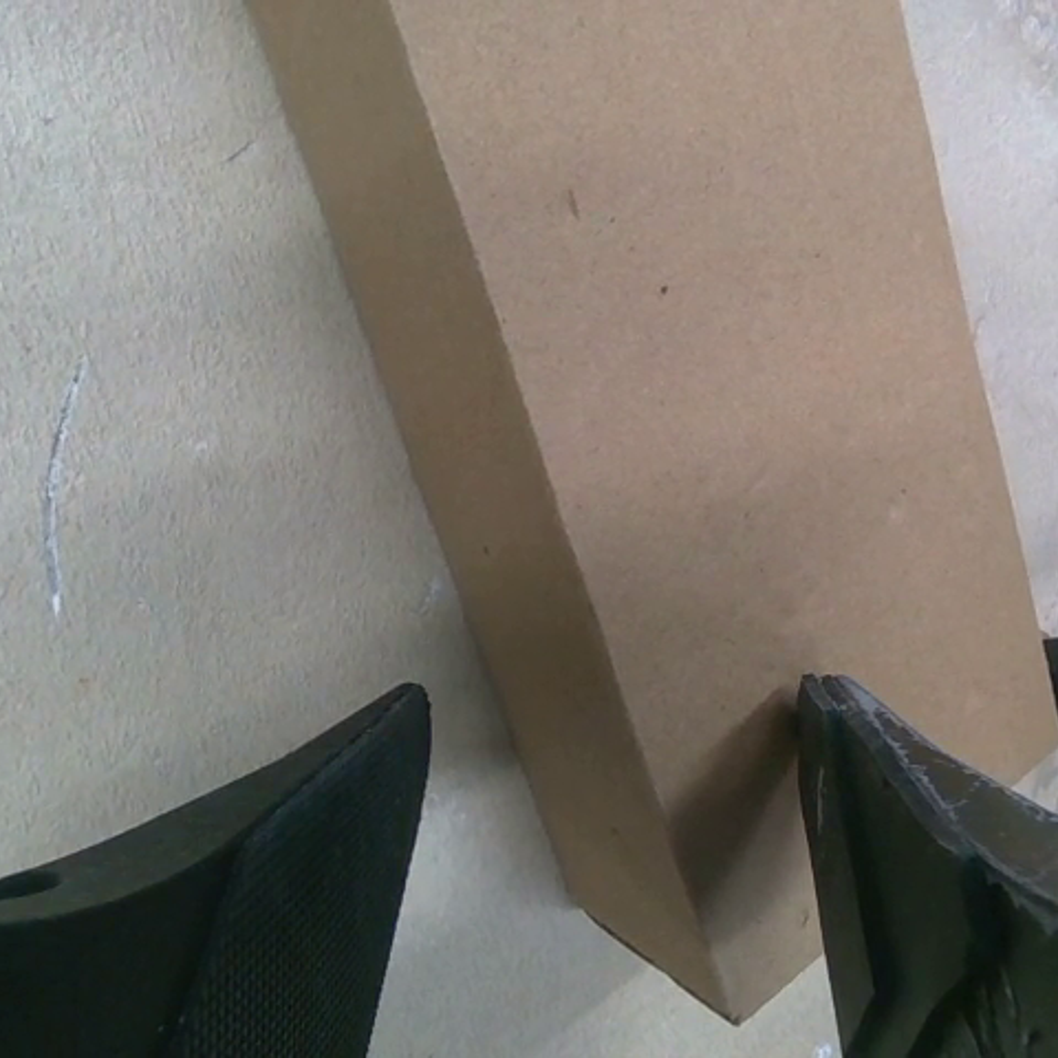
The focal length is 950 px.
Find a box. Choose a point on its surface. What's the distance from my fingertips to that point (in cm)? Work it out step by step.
Where the fingertips would meet: pixel (626, 691), depth: about 14.8 cm
Box: pixel (624, 181), depth: about 12.9 cm
Ahead = object depth - fingertip depth = 12.9 - 14.8 = -1.9 cm
Right of the fingertips: about 0.1 cm
Down from the fingertips: about -7.2 cm
Straight-line distance = sqrt(ahead^2 + right^2 + down^2) = sqrt((-1.9)^2 + 0.1^2 + (-7.2)^2) = 7.4 cm
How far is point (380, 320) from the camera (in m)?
0.152
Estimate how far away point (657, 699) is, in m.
0.136
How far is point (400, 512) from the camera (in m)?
0.165
